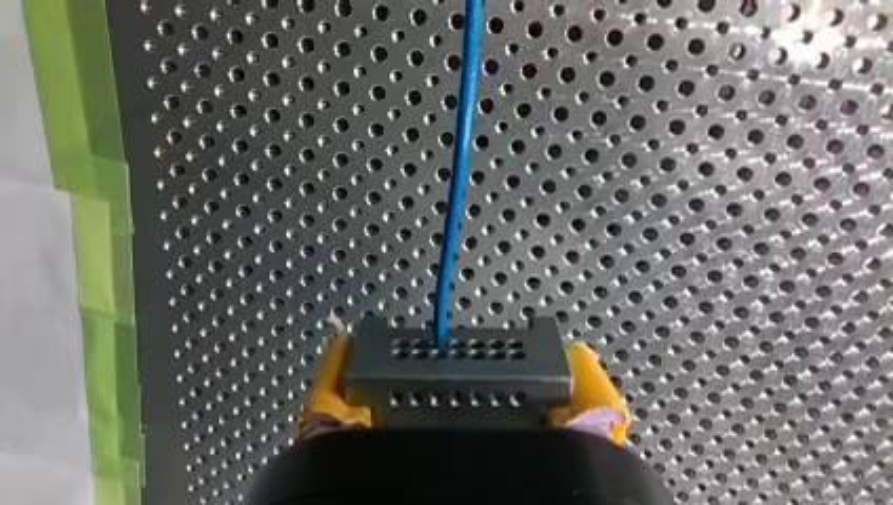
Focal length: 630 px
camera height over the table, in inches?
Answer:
13.7
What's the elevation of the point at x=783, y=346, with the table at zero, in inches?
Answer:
0.0
